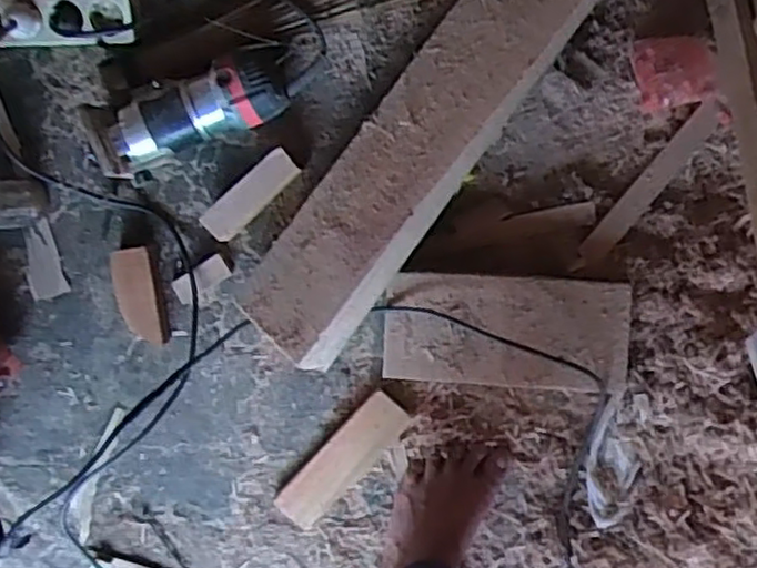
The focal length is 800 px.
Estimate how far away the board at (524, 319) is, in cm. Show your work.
Edge pixels: (385, 322), (629, 337)
Actual span ≈ 26.6 cm
Span in pixels = √((629 - 385)² + (337 - 322)²) = 244 px
Distance from the camera = focal length × actual span / span in pixels = 800 × 26.6 / 244 = 87.2 cm
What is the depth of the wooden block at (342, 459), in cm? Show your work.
Edge pixels: (286, 517), (398, 405)
Actual span ≈ 18.9 cm
Span in pixels = √((398 - 286)² + (517 - 405)²) = 158 px
Distance from the camera = focal length × actual span / span in pixels = 800 × 18.9 / 158 = 95.7 cm
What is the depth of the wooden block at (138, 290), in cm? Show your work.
Edge pixels: (125, 248), (152, 344)
Actual span ≈ 11.5 cm
Span in pixels = √((152 - 125)² + (344 - 248)²) = 100 px
Distance from the camera = focal length × actual span / span in pixels = 800 × 11.5 / 100 = 92.0 cm
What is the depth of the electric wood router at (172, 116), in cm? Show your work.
Edge pixels: (92, 150), (283, 84)
Actual span ≈ 21.9 cm
Span in pixels = √((283 - 92)² + (150 - 84)²) = 202 px
Distance from the camera = focal length × actual span / span in pixels = 800 × 21.9 / 202 = 86.7 cm
